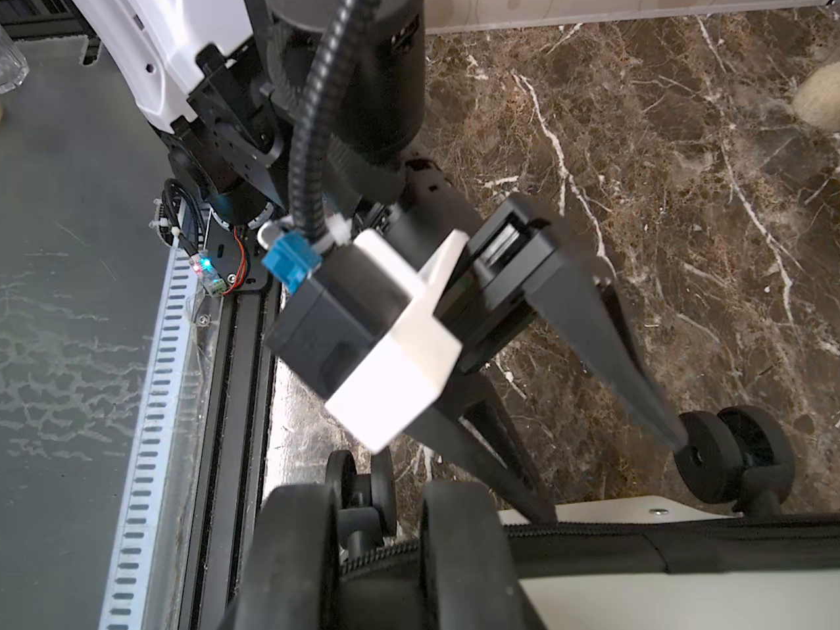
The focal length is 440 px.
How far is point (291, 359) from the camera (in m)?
0.120
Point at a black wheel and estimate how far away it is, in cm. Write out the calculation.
Position in the image: (764, 442)
Endpoints: (745, 459), (786, 435)
Size in the image = sqrt((786 - 745)^2 + (459 - 435)^2) = 48 px
True size: about 2.9 cm
Distance = focal length * true size / size in the image = 440 * 2.9 / 48 = 26.6 cm
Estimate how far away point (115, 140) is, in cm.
55.8
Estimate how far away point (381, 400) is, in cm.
11.8
